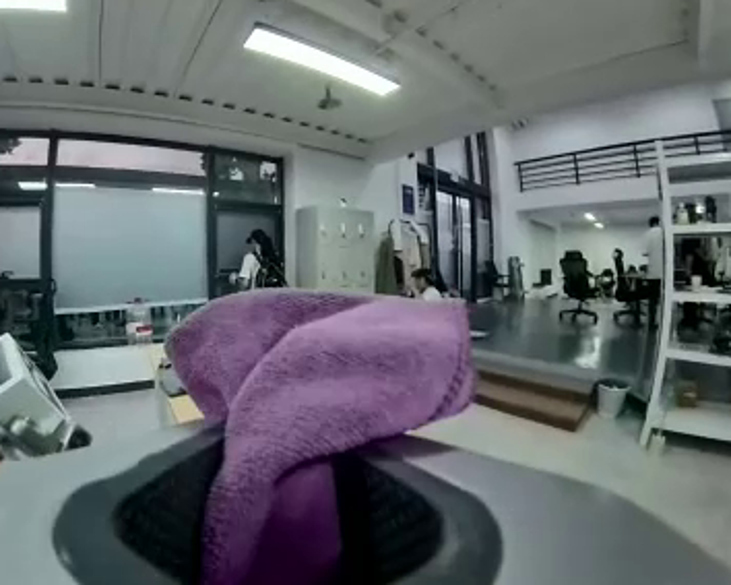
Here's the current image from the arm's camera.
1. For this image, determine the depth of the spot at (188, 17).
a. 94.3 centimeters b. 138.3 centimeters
b
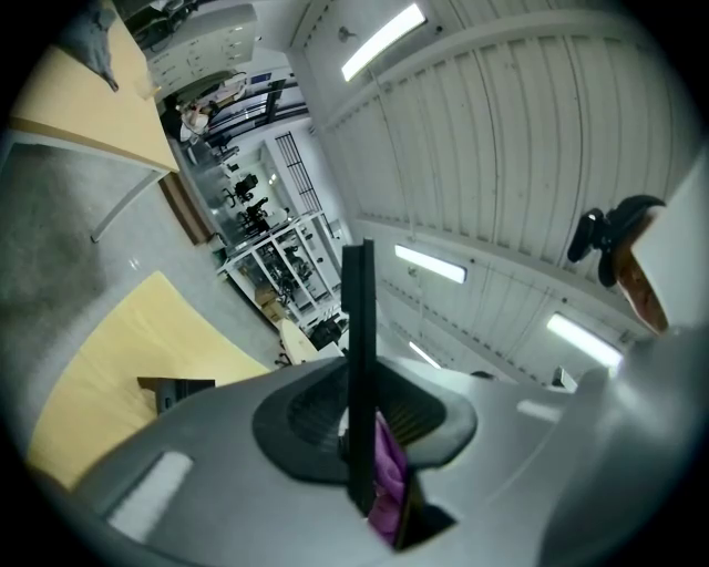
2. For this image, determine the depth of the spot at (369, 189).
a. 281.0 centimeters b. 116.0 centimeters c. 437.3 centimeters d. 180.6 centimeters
a
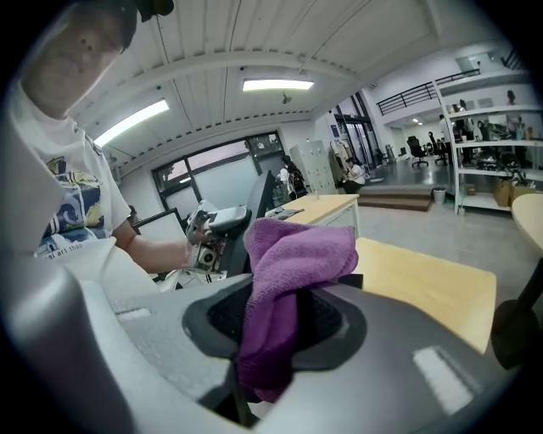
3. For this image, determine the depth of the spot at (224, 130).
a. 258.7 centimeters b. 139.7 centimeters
a
